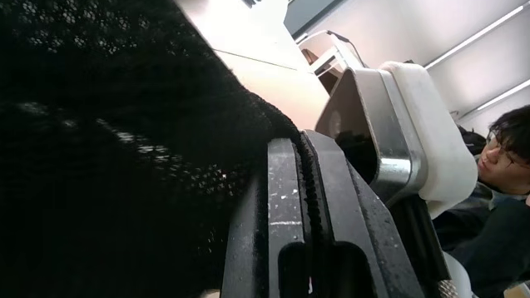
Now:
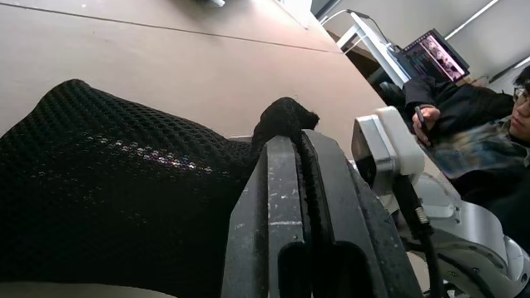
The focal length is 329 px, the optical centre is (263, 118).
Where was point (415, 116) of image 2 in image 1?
hidden
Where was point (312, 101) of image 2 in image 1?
hidden
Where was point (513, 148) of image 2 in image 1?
[480, 189]
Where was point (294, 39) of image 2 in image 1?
[258, 51]
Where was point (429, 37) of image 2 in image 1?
hidden
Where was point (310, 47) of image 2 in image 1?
[276, 63]
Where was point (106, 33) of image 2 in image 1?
out of view
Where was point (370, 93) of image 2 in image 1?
hidden
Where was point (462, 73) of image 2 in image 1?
hidden
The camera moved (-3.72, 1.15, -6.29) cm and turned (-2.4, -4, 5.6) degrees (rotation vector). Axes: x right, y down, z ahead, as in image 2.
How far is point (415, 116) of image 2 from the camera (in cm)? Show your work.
Same point in image 1: hidden, so can't triangulate
Estimated depth ~ 98.0 cm
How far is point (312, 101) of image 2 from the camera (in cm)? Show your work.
Same point in image 1: hidden, so can't triangulate
Estimated depth ~ 44.3 cm
